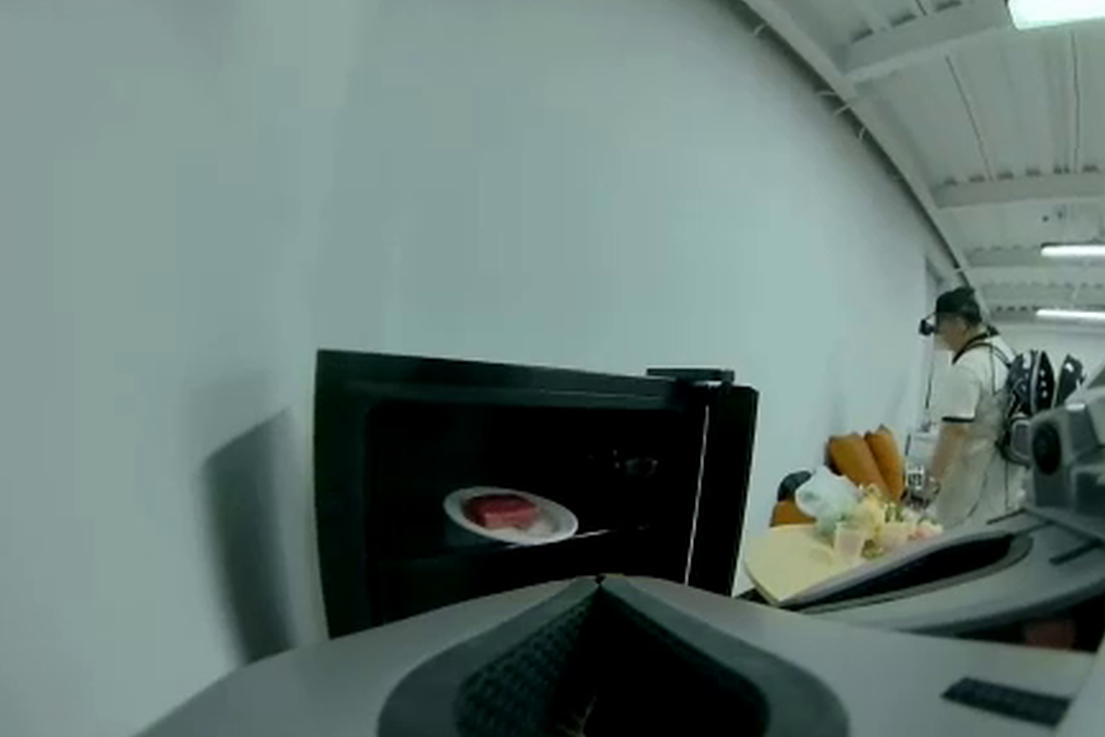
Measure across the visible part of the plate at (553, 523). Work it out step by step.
Real size ≈ 13.8 cm
Edges: (442, 508), (577, 524)
Size in the image = sqrt((577 - 442)^2 + (524 - 508)^2) = 136 px
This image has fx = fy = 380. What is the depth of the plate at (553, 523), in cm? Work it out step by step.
Distance = focal length * real size / size in the image = 380 * 13.8 / 136 = 38.6 cm
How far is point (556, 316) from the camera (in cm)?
99.9
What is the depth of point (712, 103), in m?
1.239
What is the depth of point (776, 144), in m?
1.457
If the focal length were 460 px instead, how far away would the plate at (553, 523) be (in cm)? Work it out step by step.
Distance = focal length * real size / size in the image = 460 * 13.8 / 136 = 46.7 cm
